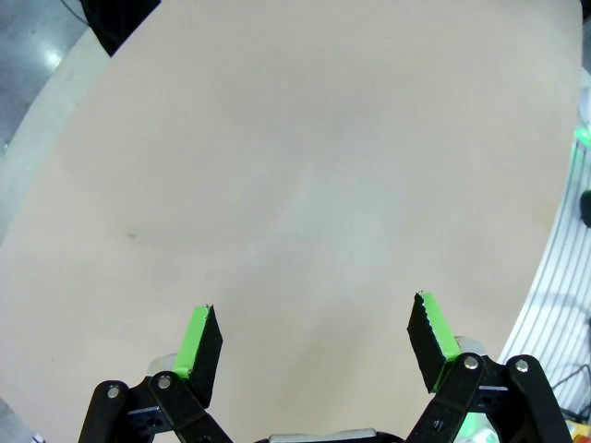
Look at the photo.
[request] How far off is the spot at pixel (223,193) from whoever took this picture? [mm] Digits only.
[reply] 336
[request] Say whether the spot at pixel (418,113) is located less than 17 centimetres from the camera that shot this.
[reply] Nope.
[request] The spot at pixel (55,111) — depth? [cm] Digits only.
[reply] 112
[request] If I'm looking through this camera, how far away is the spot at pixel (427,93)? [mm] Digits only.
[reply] 360
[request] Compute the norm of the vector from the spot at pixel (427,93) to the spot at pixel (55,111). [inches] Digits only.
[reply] 57
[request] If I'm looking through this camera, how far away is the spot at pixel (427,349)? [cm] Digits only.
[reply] 11
